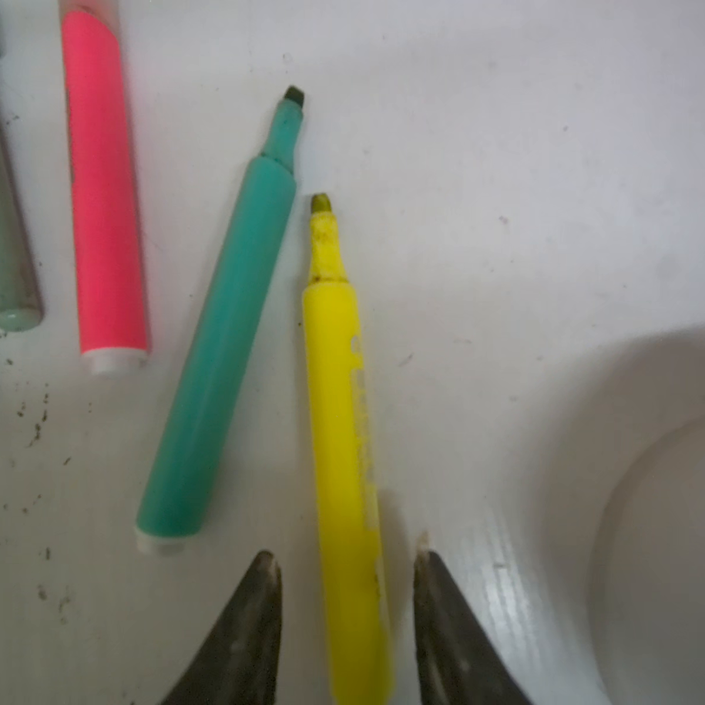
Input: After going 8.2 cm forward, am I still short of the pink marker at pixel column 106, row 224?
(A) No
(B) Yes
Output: (A)
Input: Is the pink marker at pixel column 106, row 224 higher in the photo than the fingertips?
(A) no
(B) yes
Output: (B)
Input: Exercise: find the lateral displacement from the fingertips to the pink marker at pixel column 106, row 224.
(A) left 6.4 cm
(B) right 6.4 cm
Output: (A)
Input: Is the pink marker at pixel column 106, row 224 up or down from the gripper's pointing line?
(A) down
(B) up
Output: (B)
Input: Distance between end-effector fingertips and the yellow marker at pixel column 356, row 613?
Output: 0.7 cm
